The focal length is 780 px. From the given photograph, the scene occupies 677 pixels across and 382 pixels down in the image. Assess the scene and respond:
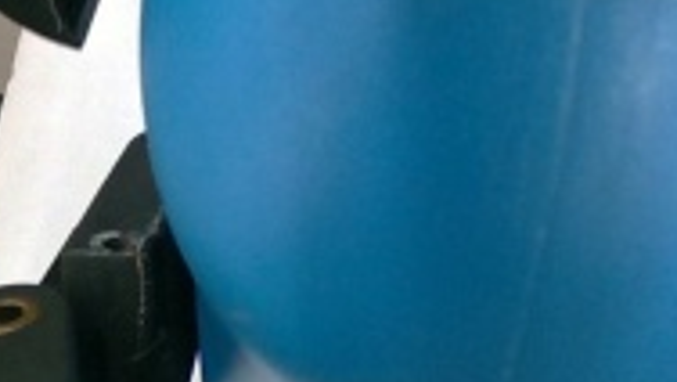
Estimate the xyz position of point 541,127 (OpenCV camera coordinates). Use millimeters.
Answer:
(13, -4, 51)

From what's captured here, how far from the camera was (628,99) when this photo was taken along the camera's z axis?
2.00 inches

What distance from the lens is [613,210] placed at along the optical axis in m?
0.053

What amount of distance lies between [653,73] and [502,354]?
0.073 ft

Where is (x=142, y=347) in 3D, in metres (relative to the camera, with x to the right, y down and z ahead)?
(-0.020, 0.015, 0.078)

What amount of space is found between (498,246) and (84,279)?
0.044 m

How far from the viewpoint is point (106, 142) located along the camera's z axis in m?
0.284

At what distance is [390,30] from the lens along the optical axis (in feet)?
0.165

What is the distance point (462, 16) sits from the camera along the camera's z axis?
0.162ft

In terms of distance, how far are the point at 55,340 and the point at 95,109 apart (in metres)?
0.233

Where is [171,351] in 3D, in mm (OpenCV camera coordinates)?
(-18, 17, 83)

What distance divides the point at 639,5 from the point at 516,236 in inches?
0.66

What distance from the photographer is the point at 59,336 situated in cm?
7.0

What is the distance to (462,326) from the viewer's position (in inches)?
2.22

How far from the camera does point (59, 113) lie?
0.938ft

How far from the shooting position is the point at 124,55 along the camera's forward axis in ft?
0.982
